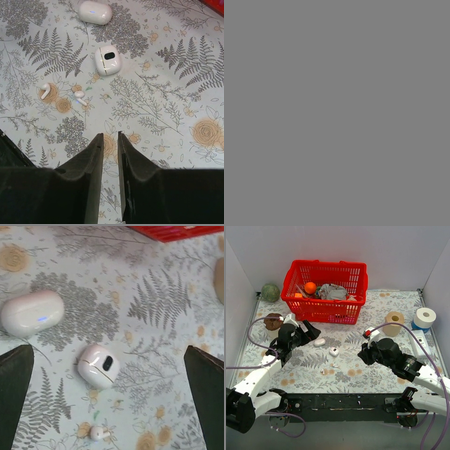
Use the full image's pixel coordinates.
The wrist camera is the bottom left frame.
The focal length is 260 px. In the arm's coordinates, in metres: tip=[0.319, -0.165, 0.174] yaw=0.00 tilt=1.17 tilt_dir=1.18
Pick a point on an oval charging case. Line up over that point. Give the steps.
Oval charging case: pixel (31, 313)
Spot straight below the gripper: (9, 353)
Error right in the image ≈ 0.009 m
Error up in the image ≈ 0.039 m
Image right, in the arm's axes = (cos(yaw), sin(yaw)) = (cos(0.00), sin(0.00)) = (1.000, 0.000)
Image up, in the arm's axes = (-sin(yaw), cos(yaw)) = (0.000, 1.000)
Move = error right · image right + error up · image up = 0.009 · (1.000, 0.000) + 0.039 · (0.000, 1.000) = (0.009, 0.039) m
New position = tip + move = (0.319, -0.165) + (0.009, 0.039) = (0.328, -0.126) m
Distance to move = √(0.009² + 0.039²) = 0.040 m
Lined up before the move (within 0.02 m)? 0.040 ≥ 0.02, so no
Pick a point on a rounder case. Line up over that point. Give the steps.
Rounder case: pixel (97, 365)
Spot straight below the gripper: (9, 353)
Error right in the image ≈ 0.093 m
Error up in the image ≈ -0.013 m
Image right, in the arm's axes = (cos(yaw), sin(yaw)) = (cos(0.00), sin(0.00)) = (1.000, 0.000)
Image up, in the arm's axes = (-sin(yaw), cos(yaw)) = (0.000, 1.000)
Move = error right · image right + error up · image up = 0.093 · (1.000, 0.000) + (-0.013) · (0.000, 1.000) = (0.093, -0.013) m
New position = tip + move = (0.319, -0.165) + (0.093, -0.013) = (0.412, -0.178) m
Distance to move = √(0.093² + (-0.013)²) = 0.094 m
Lined up before the move (within 0.02 m)? 0.094 ≥ 0.02, so no
